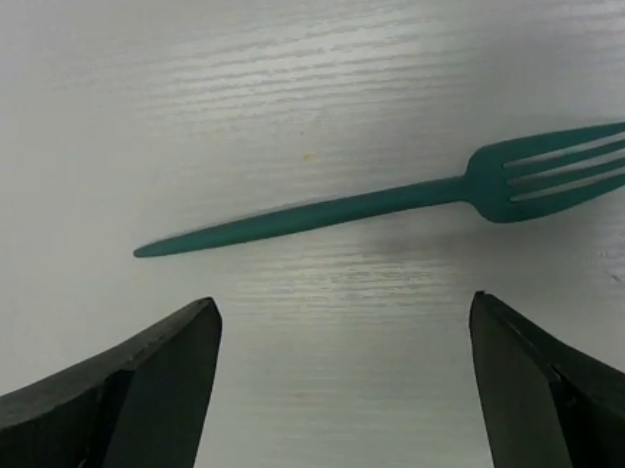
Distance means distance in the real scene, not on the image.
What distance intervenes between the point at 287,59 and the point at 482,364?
0.110 m

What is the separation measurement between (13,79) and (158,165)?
2.63 inches

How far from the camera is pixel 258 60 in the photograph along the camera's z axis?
0.604ft

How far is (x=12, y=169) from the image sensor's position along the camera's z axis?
0.769 feet

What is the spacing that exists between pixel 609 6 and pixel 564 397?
113mm

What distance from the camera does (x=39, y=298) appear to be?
0.248m

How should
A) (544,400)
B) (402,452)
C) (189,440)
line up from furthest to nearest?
1. (402,452)
2. (189,440)
3. (544,400)

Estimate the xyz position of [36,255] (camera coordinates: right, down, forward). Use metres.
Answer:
(-0.113, 0.009, 0.242)

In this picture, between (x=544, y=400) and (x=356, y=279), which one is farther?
(x=356, y=279)

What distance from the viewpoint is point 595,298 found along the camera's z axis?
164 millimetres

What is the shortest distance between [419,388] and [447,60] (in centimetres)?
10.9

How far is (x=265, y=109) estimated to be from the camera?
188 millimetres

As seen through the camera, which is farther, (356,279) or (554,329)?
(356,279)

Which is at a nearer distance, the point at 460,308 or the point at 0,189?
the point at 460,308

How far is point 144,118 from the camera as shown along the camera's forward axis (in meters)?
0.206

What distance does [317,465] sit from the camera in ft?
0.721

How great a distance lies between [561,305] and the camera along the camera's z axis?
0.169 meters

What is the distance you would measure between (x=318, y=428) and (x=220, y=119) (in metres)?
0.119

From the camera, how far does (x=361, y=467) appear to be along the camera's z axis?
0.697 feet

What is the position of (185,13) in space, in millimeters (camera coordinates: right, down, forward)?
(-41, -72, 189)

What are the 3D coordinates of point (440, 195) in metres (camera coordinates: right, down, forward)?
(0.040, -0.012, 0.173)

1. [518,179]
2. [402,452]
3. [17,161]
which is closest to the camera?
[518,179]

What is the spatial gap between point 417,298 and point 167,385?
0.318 feet
